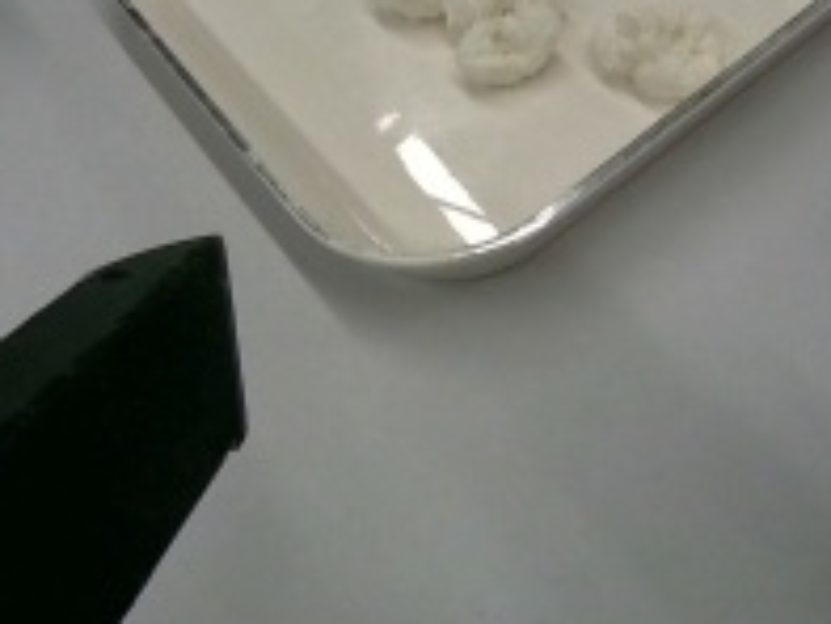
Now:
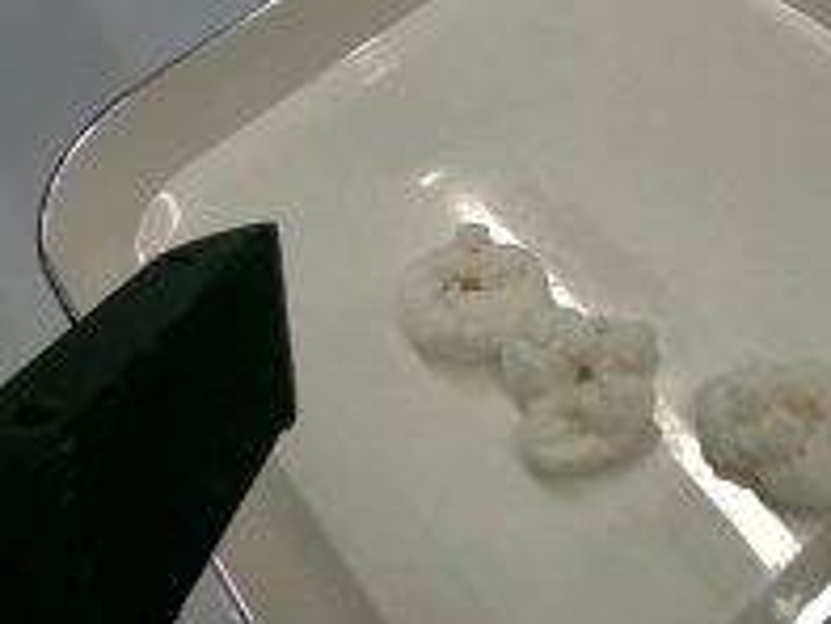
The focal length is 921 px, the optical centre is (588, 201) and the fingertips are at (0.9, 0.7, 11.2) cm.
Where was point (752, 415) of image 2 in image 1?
[632, 33]
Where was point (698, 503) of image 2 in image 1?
[588, 103]
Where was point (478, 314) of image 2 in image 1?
out of view
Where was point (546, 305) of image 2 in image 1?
out of view
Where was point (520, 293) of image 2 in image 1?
out of view
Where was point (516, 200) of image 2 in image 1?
out of view
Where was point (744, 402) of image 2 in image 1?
[626, 24]
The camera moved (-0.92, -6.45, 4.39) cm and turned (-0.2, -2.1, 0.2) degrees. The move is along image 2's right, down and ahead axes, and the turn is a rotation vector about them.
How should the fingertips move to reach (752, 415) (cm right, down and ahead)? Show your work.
Match in image 1: (632, 33)
Lens distortion: small
Without the rotation = (632, 33) rotated by (0.2, 2.1, -0.2) degrees = (665, 29)
Parallax in y = 29 - 415 = -386 px
Pixels from centre = 29 - 201 = -172 px
Depth = (focal length · move down - pixels from centre · move ahead) / parallax = (921 · (-6.45) - (-172) · 4.39) / (-386) = (-5940.45 - (-755.08)) / (-386) = -5185.37 / (-386) = 13.4 cm
Right of the camera = (x - centre x) · depth / focal length = (752 - 588) · 13.4 / 921 = 2.4 cm
Down from the camera = (y - centre y) · depth / focal length = (415 - 201) · 13.4 / 921 = 3.1 cm
From the fingertips = (right, down, depth) - fingertips = (2.4, 3.1, 13.4) - (0.9, 0.7, 11.2) = (1.5, 2.4, 2.2) cm
Between the fingers? no
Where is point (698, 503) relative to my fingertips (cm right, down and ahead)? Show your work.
Match in image 1: (588, 103)
Lens distortion: small
Without the rotation = (588, 103) rotated by (0.2, 2.1, -0.2) degrees = (621, 100)
Parallax in y = 100 - 503 = -403 px
Pixels from centre = 100 - 201 = -101 px
Depth = (focal length · move down - pixels from centre · move ahead) / parallax = (921 · (-6.45) - (-101) · 4.39) / (-403) = (-5940.45 - (-443.39)) / (-403) = -5497.06 / (-403) = 13.6 cm
Right of the camera = (x - centre x) · depth / focal length = (698 - 588) · 13.6 / 921 = 1.6 cm
Down from the camera = (y - centre y) · depth / focal length = (503 - 201) · 13.6 / 921 = 4.5 cm
From the fingertips = (right, down, depth) - fingertips = (1.6, 4.5, 13.6) - (0.9, 0.7, 11.2) = (0.7, 3.8, 2.4) cm
Between the fingers? no
